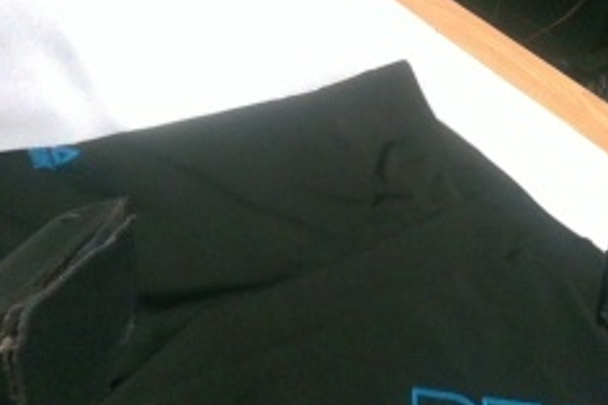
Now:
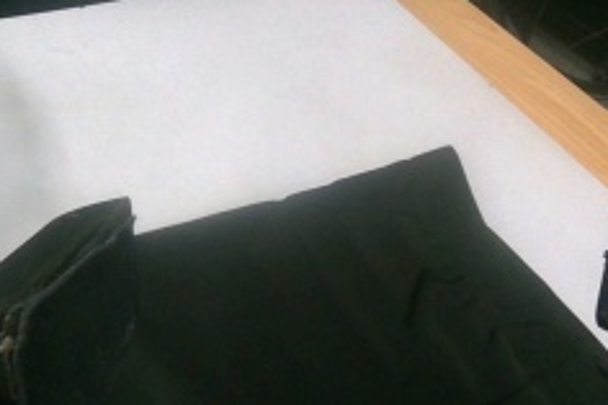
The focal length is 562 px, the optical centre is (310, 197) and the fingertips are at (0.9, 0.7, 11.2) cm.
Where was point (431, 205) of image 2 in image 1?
[388, 107]
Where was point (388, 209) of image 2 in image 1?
[349, 113]
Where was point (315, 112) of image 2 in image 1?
[299, 51]
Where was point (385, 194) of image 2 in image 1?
[345, 101]
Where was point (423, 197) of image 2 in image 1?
[381, 101]
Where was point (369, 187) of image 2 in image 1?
[332, 95]
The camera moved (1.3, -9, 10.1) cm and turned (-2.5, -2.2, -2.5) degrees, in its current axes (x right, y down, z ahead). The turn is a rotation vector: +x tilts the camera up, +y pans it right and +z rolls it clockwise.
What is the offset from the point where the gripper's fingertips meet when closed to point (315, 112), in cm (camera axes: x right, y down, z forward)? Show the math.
In image 1: (299, 51)
Lens distortion: small
With the camera's turn undone = (299, 51) rotated by (2.5, 2.2, 2.5) degrees = (328, 25)
Shift in y = 25 - 112 = -87 px
Pixels from centre = 25 - 197 = -172 px
Depth = (focal length * move down - pixels from centre * move ahead) / shift = (562 * (-9) - (-172) * 10.1) / (-87) = (-5058 - (-1737.2)) / (-87) = -3320.8 / (-87) = 38.2 cm
Right of the camera = (x - centre x) * depth / focal length = (315 - 310) * 38.2 / 562 = 0.3 cm
Down from the camera = (y - centre y) * depth / focal length = (112 - 197) * 38.2 / 562 = -5.8 cm
Offset = (right, down, depth) - fingertips = (0.3, -5.8, 38.2) - (0.9, 0.7, 11.2) = (-0.6, -6.5, 27.0) cm
Between the fingers? no
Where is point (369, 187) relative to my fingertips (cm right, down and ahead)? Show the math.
In image 1: (332, 95)
Lens distortion: small
With the camera's turn undone = (332, 95) rotated by (2.5, 2.2, 2.5) degrees = (359, 71)
Shift in y = 71 - 187 = -116 px
Pixels from centre = 71 - 197 = -126 px
Depth = (focal length * move down - pixels from centre * move ahead) / shift = (562 * (-9) - (-126) * 10.1) / (-116) = (-5058 - (-1272.6)) / (-116) = -3785.4 / (-116) = 32.6 cm
Right of the camera = (x - centre x) * depth / focal length = (369 - 310) * 32.6 / 562 = 3.4 cm
Down from the camera = (y - centre y) * depth / focal length = (187 - 197) * 32.6 / 562 = -0.6 cm
Offset = (right, down, depth) - fingertips = (3.4, -0.6, 32.6) - (0.9, 0.7, 11.2) = (2.5, -1.3, 21.4) cm
Between the fingers? no
